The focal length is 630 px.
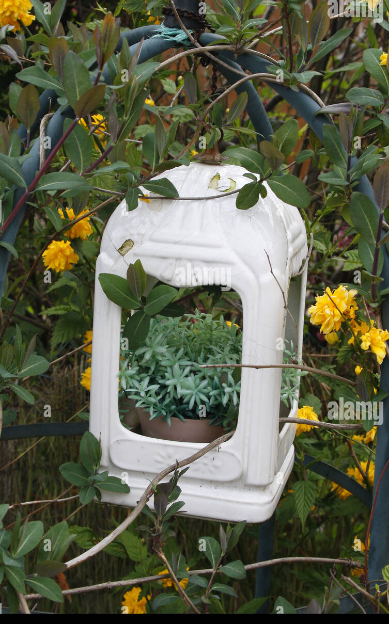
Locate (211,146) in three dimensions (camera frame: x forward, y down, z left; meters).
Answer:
(0.97, -0.26, -0.03)

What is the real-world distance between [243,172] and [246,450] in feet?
1.34

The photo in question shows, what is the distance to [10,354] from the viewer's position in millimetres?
806

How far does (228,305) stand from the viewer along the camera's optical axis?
6.37 ft

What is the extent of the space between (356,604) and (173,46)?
34.3 inches

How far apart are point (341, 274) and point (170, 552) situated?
111 centimetres

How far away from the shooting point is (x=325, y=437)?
4.89ft

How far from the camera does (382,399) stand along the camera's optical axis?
2.80 feet

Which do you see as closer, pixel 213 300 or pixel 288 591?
pixel 213 300

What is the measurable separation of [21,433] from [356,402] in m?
0.64

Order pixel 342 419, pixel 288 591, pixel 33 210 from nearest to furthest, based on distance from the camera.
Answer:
pixel 342 419
pixel 33 210
pixel 288 591

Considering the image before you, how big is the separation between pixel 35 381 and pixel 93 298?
38 centimetres

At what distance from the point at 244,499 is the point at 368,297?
1.03ft

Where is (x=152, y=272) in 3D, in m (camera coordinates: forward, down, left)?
(0.84, -0.05, 0.06)

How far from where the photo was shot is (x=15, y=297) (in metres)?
2.03

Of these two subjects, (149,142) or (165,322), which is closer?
(149,142)

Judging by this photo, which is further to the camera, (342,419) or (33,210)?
(33,210)

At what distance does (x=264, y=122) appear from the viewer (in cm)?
117

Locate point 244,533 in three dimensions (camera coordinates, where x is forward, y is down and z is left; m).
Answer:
(1.45, 0.51, -0.12)

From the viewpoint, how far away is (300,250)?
3.24ft

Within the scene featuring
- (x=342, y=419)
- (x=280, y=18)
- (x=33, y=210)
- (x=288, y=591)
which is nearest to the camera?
(x=280, y=18)

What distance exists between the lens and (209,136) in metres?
0.99

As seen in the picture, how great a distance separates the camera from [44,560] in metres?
0.66
